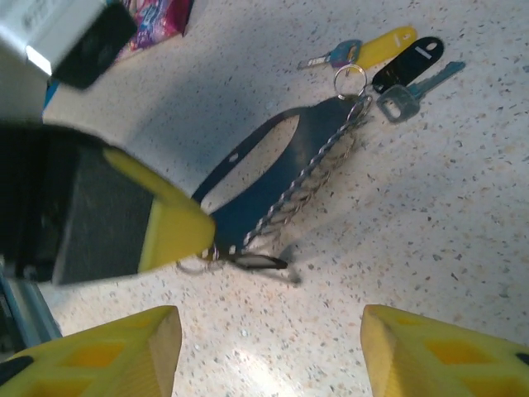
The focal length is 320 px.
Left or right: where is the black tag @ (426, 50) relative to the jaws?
Right
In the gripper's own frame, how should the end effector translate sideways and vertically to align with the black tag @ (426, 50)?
10.2 cm to the right, 6.9 cm up
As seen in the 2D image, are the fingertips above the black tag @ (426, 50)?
No
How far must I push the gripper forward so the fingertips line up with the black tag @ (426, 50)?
About 16.1 cm
